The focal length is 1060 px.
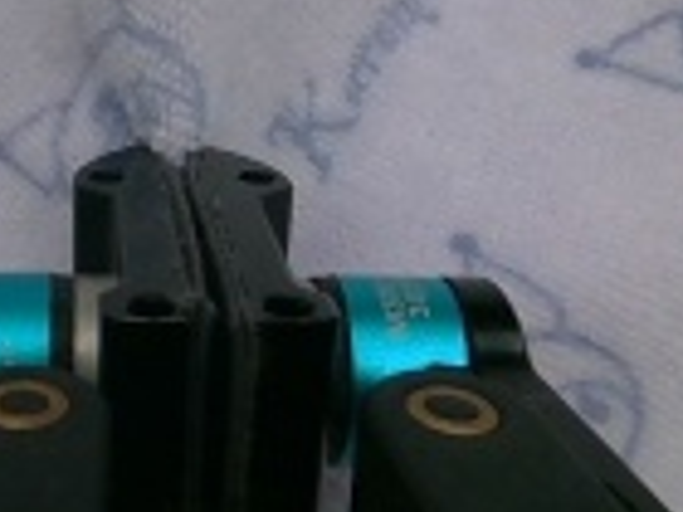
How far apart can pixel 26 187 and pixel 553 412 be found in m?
0.056

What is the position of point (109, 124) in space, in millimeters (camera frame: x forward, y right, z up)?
(111, -25, 14)

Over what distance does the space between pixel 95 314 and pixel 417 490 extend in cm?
3.0

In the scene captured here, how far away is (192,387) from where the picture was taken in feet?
0.266

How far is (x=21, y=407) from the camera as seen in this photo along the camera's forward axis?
0.235 ft

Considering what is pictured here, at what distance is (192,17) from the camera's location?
0.106 m

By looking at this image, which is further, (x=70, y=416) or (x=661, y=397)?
(x=661, y=397)

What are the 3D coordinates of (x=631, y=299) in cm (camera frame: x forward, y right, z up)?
(12.5, 3.0, -0.4)

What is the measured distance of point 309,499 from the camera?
0.274 ft

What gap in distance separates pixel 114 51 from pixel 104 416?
0.159 ft

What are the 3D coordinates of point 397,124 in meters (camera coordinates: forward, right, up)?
(0.116, 0.005, 0.014)

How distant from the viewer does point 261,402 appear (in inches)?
3.17

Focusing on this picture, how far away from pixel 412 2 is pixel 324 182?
21 millimetres

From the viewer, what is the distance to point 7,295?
3.29 inches

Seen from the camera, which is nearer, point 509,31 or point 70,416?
point 70,416

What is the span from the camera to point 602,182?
0.129 metres

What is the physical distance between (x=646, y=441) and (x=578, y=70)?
38 millimetres

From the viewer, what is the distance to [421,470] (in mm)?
71

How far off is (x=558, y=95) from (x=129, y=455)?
0.062 metres

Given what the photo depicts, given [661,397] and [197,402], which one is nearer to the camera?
[197,402]

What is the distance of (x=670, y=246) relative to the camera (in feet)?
0.451
